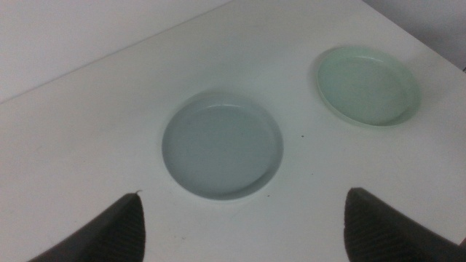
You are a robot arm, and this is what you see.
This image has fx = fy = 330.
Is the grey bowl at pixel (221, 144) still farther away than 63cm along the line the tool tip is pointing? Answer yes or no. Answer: No
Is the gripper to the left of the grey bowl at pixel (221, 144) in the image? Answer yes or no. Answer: No
